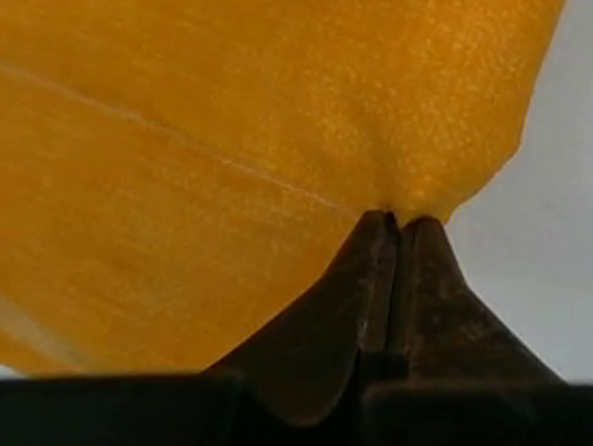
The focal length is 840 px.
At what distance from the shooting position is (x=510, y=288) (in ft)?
0.840

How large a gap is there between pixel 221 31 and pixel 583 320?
0.471 feet

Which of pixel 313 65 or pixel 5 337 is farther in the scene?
pixel 5 337

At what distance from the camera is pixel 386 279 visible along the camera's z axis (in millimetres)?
110

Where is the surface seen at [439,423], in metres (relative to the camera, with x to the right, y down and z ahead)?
(0.006, 0.008, 0.033)

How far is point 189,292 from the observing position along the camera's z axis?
0.681 feet

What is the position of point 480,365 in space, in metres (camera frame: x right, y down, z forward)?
(0.018, 0.014, 0.081)

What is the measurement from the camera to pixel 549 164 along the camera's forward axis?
24.1 centimetres

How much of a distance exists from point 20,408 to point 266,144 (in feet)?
0.524

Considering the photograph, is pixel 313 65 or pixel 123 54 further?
pixel 123 54

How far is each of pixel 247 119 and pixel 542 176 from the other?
97mm

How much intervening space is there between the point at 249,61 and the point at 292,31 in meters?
0.013

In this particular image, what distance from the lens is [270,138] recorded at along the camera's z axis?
19.4 cm

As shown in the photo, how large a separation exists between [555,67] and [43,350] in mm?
157

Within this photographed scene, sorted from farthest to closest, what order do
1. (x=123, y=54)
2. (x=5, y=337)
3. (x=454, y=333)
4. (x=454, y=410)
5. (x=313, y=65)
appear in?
(x=5, y=337)
(x=123, y=54)
(x=313, y=65)
(x=454, y=333)
(x=454, y=410)

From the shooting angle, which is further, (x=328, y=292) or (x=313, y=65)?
(x=313, y=65)

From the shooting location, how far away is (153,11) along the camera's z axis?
0.676 ft

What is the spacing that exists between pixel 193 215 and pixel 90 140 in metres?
0.034

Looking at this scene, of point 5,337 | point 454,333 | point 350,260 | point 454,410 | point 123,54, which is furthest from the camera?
point 5,337

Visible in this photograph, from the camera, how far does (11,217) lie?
224 millimetres

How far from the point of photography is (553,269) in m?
0.252

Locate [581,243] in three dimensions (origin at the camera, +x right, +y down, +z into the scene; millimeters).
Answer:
(87, 7, 248)

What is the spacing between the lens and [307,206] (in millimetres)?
192
